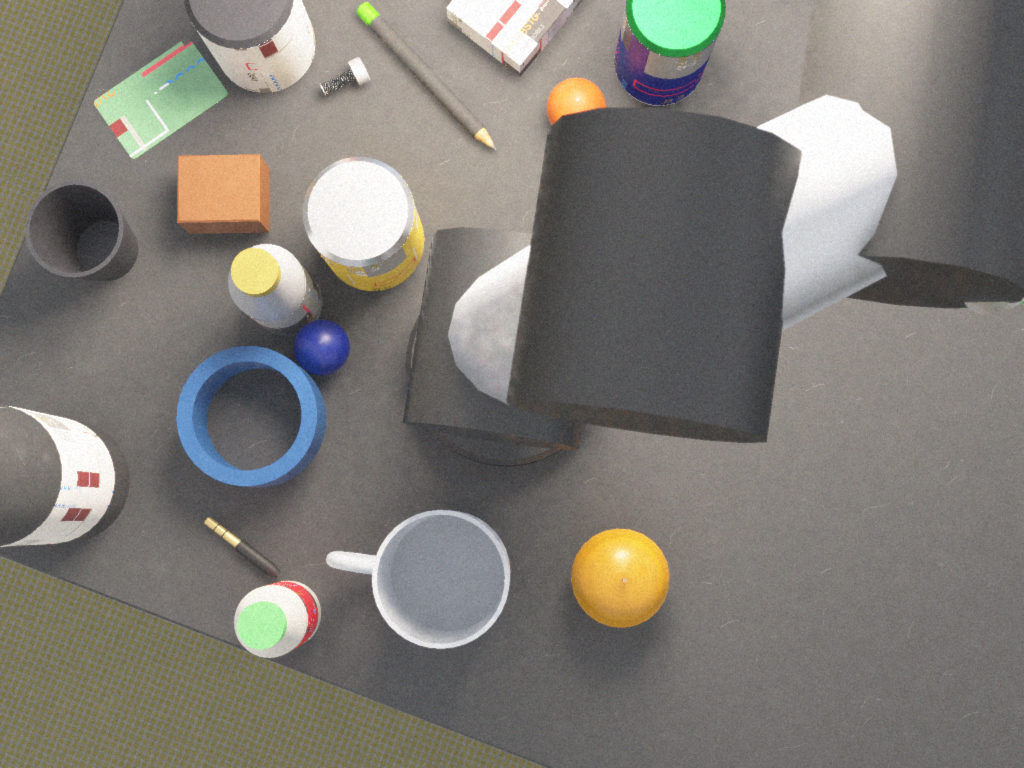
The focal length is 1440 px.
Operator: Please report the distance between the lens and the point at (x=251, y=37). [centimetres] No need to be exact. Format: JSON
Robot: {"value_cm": 96}
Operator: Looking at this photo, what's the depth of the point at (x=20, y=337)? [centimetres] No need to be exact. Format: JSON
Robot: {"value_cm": 105}
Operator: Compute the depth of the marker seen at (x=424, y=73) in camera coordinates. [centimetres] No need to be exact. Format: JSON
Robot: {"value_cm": 105}
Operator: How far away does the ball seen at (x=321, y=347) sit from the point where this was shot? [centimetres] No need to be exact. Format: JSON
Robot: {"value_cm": 101}
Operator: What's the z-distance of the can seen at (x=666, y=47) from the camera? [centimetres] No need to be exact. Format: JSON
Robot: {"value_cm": 94}
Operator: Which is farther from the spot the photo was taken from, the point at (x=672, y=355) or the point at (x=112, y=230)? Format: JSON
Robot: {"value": "point at (x=112, y=230)"}
